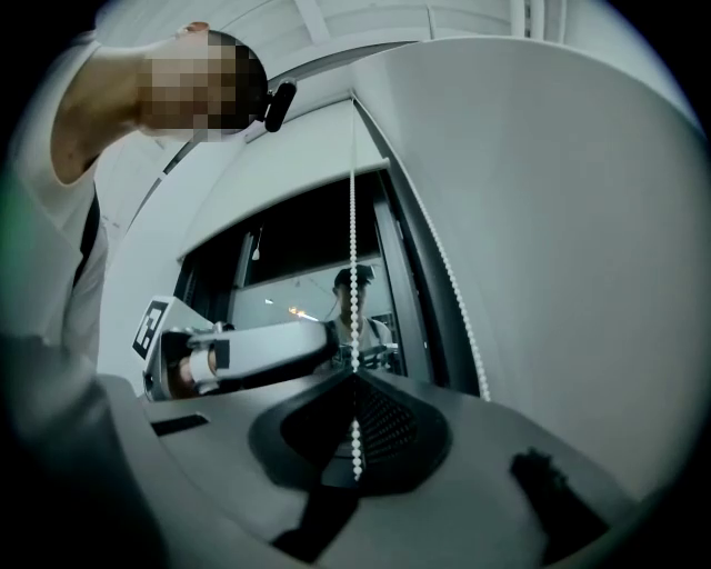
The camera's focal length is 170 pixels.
Operator: Camera-to-surface at column 301, row 142 range? [cm] A rough figure will do. Reply in plain English.
Robot: Somewhere near 50 centimetres.
Operator: Need depth of the surface at column 233, row 199 from the camera. [cm] A rough figure will do. Reply in plain English.
Robot: The depth is 44 centimetres.
Operator: What depth does the camera see the surface at column 227, row 209 at? [cm] A rough figure will do. Reply in plain English.
Robot: It's 43 centimetres away.
